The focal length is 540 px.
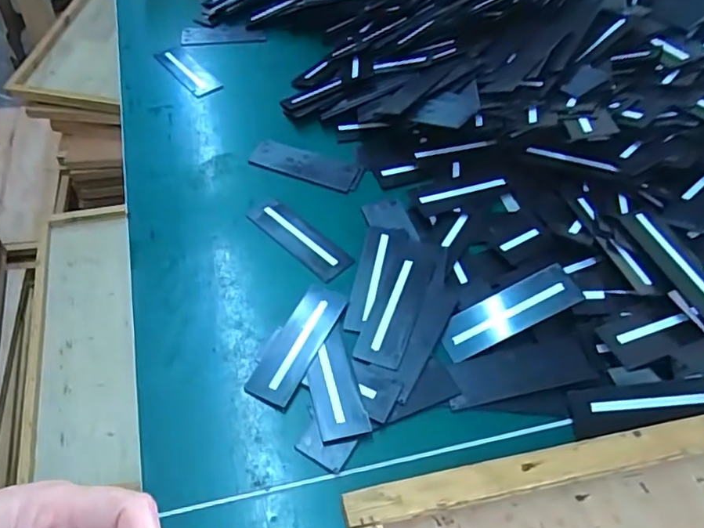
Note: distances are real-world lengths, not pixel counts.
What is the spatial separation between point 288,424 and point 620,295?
9.04 inches

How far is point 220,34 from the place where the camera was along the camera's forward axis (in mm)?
582

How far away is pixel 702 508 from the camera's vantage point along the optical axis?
0.310 metres

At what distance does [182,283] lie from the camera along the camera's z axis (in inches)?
15.02

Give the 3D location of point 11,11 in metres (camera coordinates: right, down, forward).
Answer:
(-1.106, -0.820, 1.685)

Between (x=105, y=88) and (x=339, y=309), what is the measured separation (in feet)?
2.741

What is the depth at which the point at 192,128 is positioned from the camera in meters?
0.488

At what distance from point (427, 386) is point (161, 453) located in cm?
16.7

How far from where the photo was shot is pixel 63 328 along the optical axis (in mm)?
771

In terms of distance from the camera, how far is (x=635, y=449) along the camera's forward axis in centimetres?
31.4

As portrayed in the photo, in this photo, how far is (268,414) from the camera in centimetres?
32.8

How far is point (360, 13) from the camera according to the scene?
555mm

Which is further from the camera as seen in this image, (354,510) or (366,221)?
(366,221)

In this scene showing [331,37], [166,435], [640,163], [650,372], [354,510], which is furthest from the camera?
[331,37]

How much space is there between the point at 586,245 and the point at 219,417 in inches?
10.71

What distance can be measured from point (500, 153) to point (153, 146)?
296mm

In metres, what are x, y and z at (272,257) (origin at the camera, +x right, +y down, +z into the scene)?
(-0.061, -0.005, 0.403)

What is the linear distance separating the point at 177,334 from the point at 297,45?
1.151ft

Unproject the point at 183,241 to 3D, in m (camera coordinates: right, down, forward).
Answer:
(-0.131, -0.017, 0.409)

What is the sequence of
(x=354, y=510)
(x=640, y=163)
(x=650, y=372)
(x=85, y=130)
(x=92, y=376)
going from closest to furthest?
(x=354, y=510), (x=650, y=372), (x=640, y=163), (x=92, y=376), (x=85, y=130)

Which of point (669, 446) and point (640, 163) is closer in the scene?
point (669, 446)

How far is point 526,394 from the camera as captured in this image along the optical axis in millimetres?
343

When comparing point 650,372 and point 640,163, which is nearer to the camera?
point 650,372
